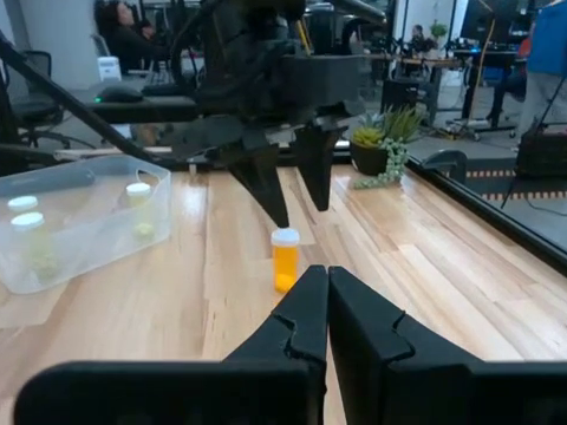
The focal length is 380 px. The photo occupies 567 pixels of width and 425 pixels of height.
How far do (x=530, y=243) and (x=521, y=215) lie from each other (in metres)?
2.50

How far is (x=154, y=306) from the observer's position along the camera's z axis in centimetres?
36.2

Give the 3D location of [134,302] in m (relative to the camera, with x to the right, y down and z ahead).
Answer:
(-0.143, 0.087, 0.367)

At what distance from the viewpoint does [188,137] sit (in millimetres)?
275

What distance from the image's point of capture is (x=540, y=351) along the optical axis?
0.31 m

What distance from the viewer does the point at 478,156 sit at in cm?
379.5

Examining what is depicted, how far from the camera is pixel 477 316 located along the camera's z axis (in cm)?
34.6

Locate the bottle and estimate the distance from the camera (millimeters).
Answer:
(286, 259), 365 millimeters

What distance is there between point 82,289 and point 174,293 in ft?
0.31

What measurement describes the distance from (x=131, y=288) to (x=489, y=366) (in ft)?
1.30

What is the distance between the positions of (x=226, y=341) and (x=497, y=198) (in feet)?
9.91

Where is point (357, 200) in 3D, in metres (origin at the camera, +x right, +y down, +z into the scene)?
(0.118, -0.020, 0.603)

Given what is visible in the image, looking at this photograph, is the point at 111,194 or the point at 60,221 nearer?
the point at 60,221

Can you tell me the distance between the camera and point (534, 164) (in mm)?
3155

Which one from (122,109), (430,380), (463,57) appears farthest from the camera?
(463,57)

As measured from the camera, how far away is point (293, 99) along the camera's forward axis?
0.30 m

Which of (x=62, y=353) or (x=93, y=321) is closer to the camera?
(x=62, y=353)

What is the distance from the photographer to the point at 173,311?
14.04 inches
